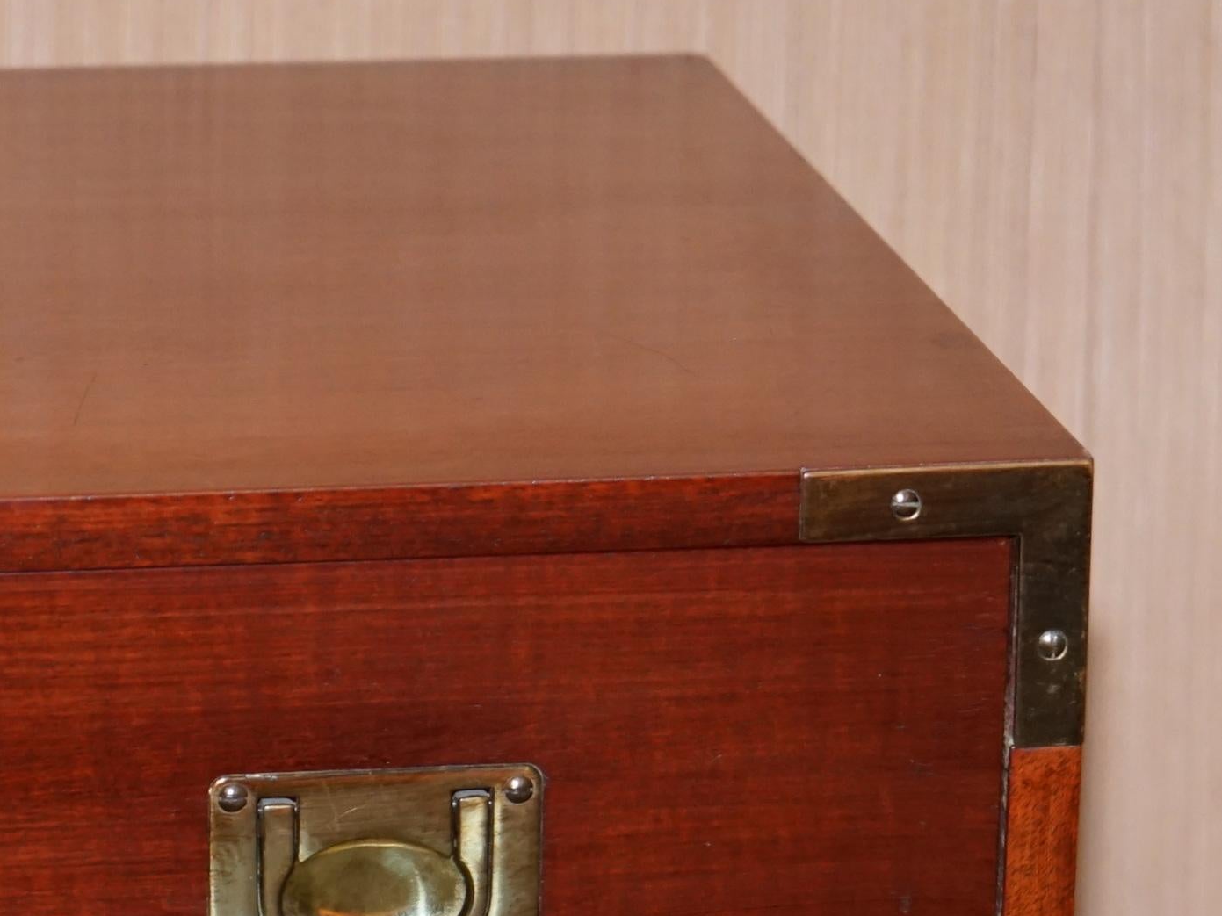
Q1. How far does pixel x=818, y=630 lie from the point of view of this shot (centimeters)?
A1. about 130.5 centimeters

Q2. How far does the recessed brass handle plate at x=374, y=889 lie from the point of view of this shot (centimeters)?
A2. about 133.1 centimeters

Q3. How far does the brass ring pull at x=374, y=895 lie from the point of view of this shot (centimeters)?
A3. about 133.2 centimeters

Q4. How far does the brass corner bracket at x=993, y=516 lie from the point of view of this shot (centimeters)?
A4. about 130.0 centimeters

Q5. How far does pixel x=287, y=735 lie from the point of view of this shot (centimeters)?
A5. about 130.9 centimeters

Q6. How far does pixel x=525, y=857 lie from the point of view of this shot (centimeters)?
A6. about 132.2 centimeters

